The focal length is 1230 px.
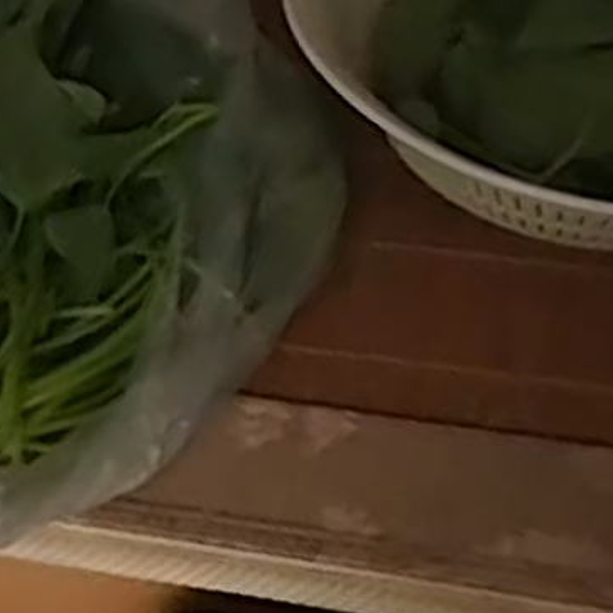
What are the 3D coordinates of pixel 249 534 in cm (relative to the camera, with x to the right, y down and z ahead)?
(-2.1, 8.3, 45.3)

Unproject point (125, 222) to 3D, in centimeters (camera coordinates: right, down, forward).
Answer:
(-7.1, -3.3, 48.0)

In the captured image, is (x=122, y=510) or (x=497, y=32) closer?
(x=122, y=510)

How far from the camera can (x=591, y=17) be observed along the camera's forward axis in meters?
0.511

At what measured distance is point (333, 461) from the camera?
18.45 inches

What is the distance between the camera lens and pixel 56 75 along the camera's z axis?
48.7 centimetres

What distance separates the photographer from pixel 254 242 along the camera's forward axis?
493 millimetres

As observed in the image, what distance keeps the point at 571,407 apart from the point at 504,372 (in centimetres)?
2.9

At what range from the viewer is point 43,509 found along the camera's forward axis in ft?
1.394

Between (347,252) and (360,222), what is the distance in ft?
0.050

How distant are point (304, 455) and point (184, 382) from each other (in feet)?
0.181

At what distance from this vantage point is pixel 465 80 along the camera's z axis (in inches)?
20.12

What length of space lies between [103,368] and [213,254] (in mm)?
62

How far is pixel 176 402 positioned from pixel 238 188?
0.091m

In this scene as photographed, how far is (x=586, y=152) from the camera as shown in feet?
1.614

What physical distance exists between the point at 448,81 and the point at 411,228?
63 millimetres

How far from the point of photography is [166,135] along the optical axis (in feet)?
1.579

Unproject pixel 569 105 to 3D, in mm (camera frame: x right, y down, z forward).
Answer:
(105, -81, 500)

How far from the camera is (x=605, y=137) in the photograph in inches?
19.59

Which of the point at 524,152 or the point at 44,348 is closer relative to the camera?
the point at 44,348
